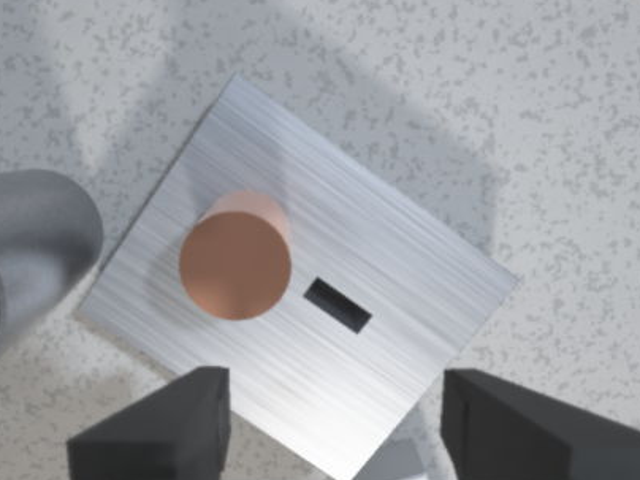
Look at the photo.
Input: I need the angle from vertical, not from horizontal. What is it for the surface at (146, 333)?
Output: ~90 deg
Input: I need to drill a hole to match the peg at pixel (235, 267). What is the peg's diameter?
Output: ~3.0 cm
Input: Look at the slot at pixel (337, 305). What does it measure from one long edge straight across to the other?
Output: ~0.9 cm
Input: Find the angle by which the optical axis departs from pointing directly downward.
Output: ~12 deg
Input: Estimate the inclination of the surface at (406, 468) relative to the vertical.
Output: ~0 deg
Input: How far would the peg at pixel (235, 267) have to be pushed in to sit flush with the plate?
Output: ~4.3 cm
